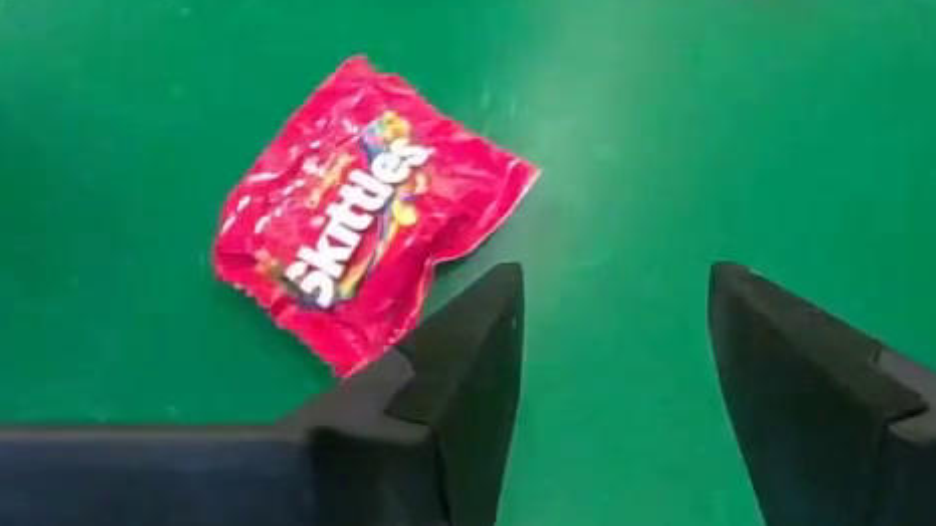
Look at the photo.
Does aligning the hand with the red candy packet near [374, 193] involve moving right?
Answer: no
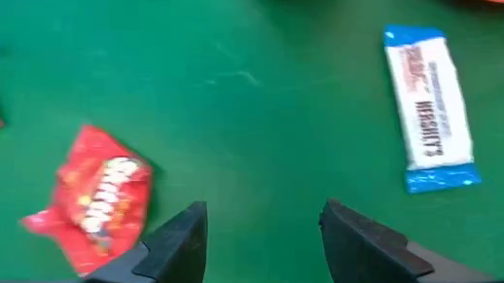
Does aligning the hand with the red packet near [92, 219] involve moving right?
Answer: no
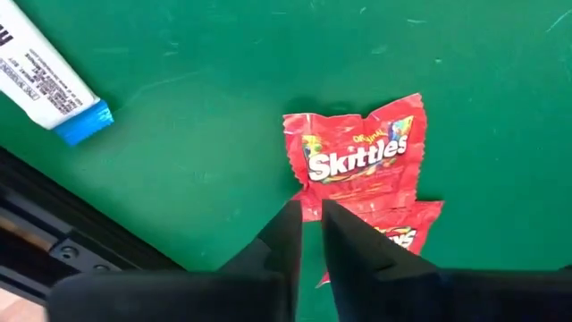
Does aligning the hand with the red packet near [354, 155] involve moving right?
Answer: yes
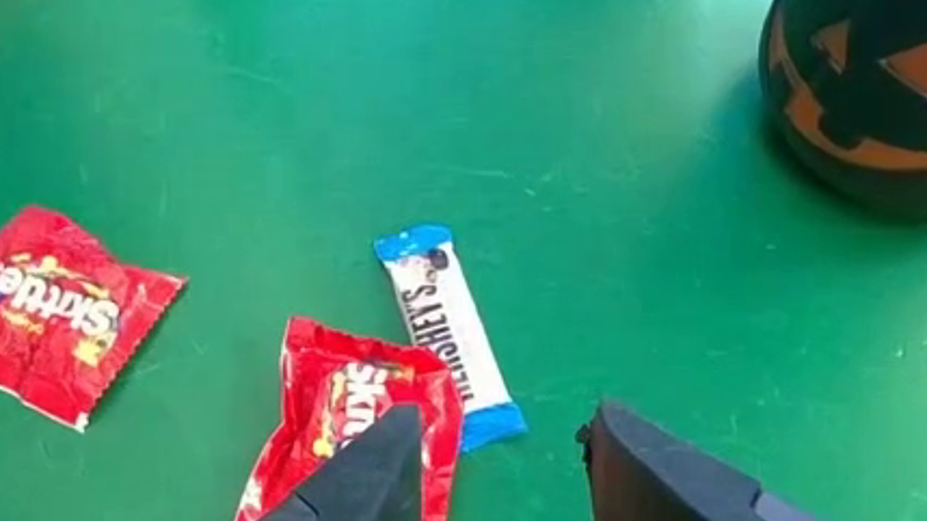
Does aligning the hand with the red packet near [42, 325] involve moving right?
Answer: no
